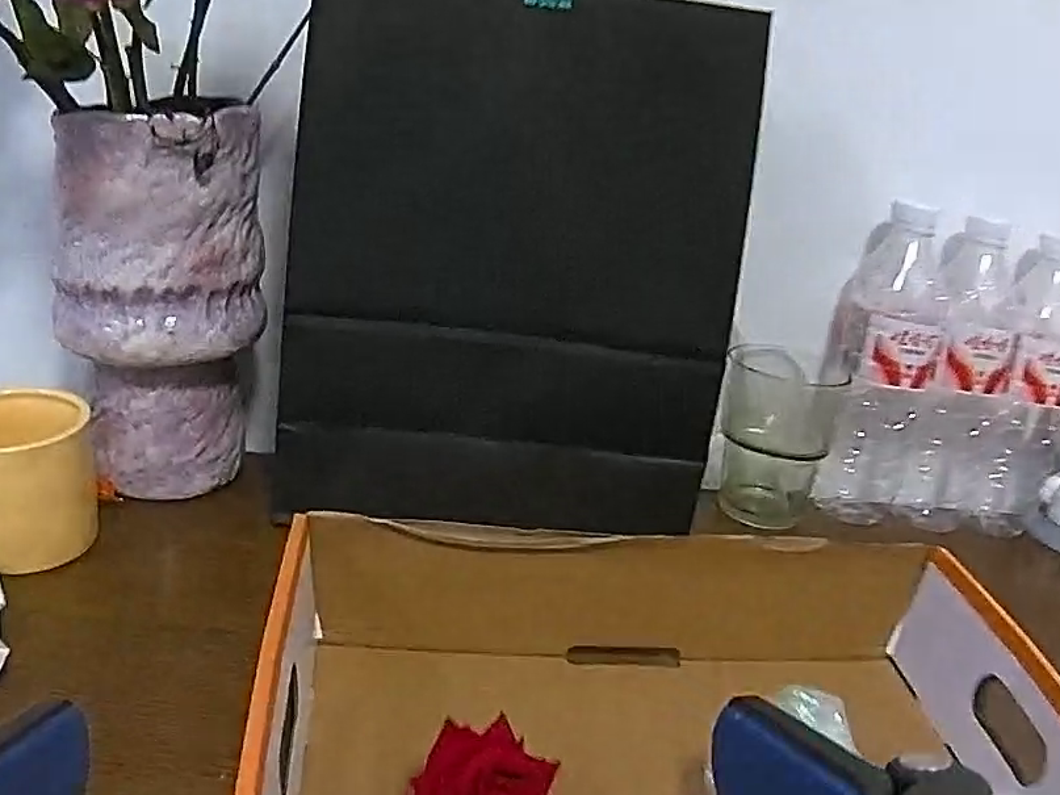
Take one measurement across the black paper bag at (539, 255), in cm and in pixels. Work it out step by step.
Real size ≈ 25.3 cm
Opposite edges: (290, 230), (738, 276)
Apparent size = sqrt((738 - 290)^2 + (276 - 230)^2) = 450 px
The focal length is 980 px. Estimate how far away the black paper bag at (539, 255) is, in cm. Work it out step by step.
Distance from the camera = focal length * real size / apparent size = 980 * 25.3 / 450 = 55.1 cm
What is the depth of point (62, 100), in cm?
51.5
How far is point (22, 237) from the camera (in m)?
0.667
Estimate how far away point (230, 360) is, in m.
0.620
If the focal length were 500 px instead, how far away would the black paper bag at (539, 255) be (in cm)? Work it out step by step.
Distance from the camera = focal length * real size / apparent size = 500 * 25.3 / 450 = 28.1 cm
